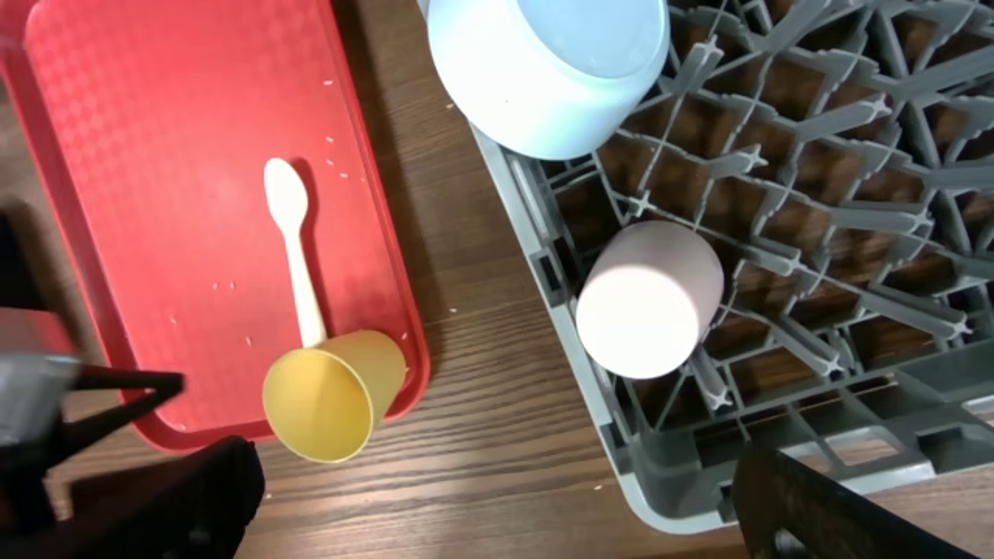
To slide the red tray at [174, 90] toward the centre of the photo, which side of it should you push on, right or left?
left
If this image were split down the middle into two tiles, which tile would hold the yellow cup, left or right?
left
